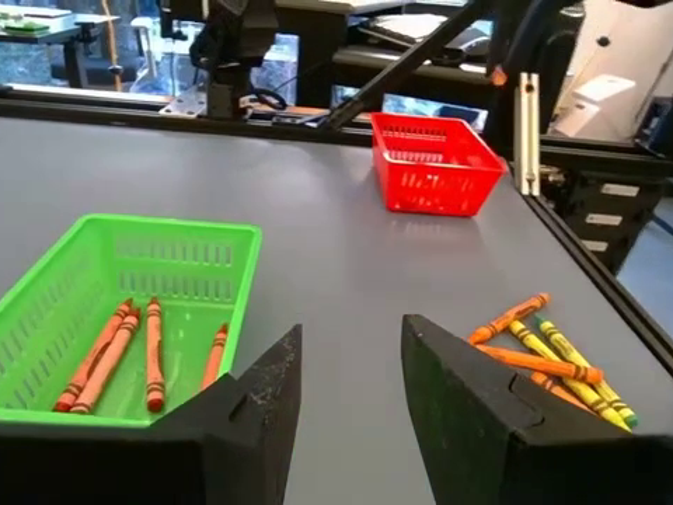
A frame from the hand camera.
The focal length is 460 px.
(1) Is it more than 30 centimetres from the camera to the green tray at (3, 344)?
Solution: no
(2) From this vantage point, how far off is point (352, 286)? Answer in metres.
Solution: 0.34 metres
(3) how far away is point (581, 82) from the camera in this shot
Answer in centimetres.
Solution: 276 centimetres
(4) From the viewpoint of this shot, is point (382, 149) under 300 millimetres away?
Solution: no
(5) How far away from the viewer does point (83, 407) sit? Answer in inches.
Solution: 8 inches
